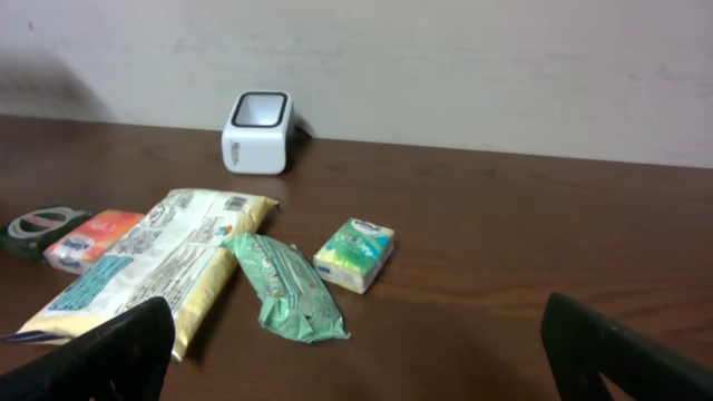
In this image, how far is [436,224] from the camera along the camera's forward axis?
41.0cm

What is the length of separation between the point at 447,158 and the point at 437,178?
70 millimetres

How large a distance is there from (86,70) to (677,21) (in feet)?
3.032

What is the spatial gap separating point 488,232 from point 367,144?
276mm

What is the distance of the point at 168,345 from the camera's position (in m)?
0.090

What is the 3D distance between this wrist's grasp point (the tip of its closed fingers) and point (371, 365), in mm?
187

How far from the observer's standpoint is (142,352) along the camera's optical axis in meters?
0.078

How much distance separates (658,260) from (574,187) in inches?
5.73

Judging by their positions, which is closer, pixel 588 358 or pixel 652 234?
pixel 588 358

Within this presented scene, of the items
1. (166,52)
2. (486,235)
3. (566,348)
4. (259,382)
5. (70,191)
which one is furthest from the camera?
(166,52)

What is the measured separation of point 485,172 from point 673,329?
0.281m

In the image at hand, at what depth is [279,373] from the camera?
255mm

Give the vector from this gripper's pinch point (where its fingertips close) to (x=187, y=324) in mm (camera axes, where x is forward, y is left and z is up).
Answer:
(162, 118, -55)

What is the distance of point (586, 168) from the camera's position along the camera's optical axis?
0.530m

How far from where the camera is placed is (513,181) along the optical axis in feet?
1.627

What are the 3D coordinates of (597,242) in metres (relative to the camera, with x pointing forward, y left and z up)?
(0.382, -0.261, -0.046)

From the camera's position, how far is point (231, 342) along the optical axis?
0.909 ft

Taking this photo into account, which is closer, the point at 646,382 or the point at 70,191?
the point at 646,382

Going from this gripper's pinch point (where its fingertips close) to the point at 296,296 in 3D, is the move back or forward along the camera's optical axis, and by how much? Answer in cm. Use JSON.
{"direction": "forward", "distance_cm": 17.0}

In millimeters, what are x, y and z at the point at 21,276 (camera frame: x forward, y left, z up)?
(337, 312, -74)

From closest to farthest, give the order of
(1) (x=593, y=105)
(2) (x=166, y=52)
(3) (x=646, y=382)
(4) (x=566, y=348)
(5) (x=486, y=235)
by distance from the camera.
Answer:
1. (3) (x=646, y=382)
2. (4) (x=566, y=348)
3. (5) (x=486, y=235)
4. (1) (x=593, y=105)
5. (2) (x=166, y=52)

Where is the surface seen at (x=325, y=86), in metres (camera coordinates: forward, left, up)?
(0.591, 0.045, 0.184)

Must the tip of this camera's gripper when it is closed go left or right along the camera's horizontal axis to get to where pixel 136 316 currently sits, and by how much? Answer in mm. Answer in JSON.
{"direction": "left", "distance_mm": 48}

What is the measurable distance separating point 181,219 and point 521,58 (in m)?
0.503

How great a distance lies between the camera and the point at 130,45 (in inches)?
23.88

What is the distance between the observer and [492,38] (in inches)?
20.39

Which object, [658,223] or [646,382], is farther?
[658,223]
